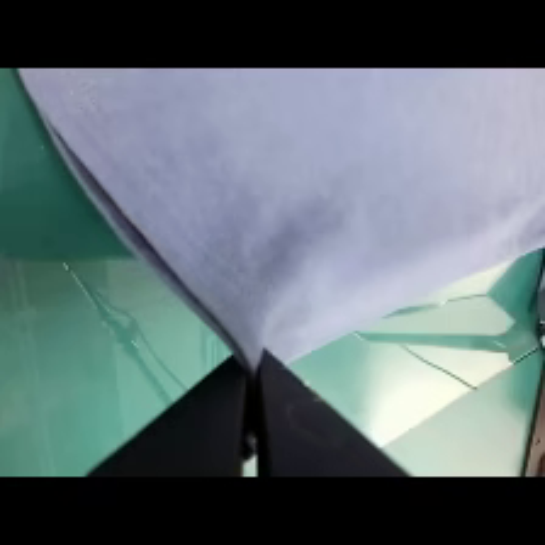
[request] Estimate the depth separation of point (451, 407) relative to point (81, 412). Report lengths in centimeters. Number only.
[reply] 21.0
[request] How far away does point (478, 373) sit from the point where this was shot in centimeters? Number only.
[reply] 47.5
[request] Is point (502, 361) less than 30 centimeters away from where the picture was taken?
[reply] no
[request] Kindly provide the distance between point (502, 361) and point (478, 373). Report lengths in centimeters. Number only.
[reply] 3.5
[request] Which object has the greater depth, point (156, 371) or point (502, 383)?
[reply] point (502, 383)
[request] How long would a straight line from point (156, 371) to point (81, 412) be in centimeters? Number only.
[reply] 3.7
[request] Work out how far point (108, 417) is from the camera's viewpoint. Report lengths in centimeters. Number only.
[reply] 26.2
